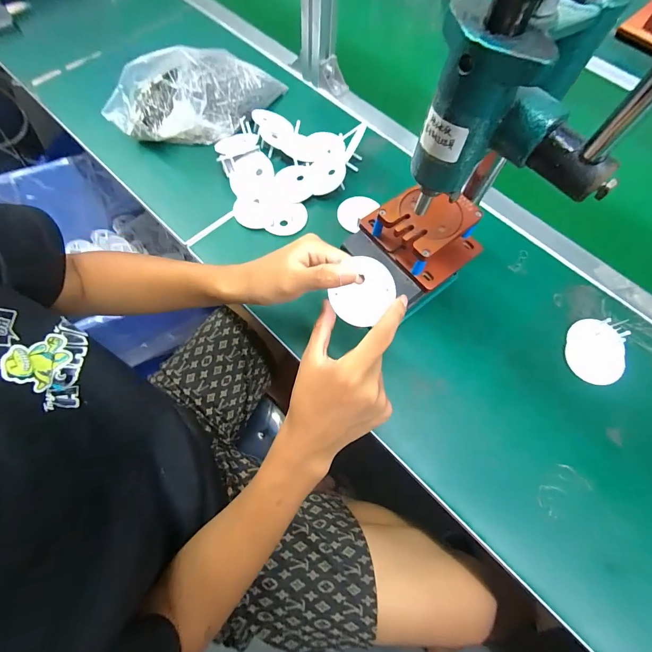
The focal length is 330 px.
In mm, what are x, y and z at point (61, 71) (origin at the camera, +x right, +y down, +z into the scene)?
(-450, -432, 561)

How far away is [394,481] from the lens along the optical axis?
1.947 feet

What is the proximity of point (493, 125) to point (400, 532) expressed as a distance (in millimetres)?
526

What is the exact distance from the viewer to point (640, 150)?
501 mm

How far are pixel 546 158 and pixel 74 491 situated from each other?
15.98 inches

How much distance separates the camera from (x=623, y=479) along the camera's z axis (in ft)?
1.129

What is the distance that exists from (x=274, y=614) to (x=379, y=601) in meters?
0.134

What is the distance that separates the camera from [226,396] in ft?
1.742

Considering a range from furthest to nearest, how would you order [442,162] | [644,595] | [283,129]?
1. [283,129]
2. [644,595]
3. [442,162]

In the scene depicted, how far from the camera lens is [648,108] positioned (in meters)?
0.161

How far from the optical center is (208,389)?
0.514m

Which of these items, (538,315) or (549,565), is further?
(538,315)

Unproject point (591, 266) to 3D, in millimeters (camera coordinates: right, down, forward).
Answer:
(355, -80, 442)

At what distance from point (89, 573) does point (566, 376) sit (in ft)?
1.573

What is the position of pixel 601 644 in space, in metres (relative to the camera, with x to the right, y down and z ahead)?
(0.243, 0.281, 0.291)

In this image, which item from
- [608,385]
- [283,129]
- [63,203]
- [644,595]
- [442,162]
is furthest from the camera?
[63,203]

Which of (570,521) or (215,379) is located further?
(215,379)

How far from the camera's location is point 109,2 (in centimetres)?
65.3

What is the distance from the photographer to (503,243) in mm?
449

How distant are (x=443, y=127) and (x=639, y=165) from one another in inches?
20.42

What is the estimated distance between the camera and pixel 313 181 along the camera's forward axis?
46.9 centimetres

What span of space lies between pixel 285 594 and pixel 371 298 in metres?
0.391

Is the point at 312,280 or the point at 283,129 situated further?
the point at 283,129
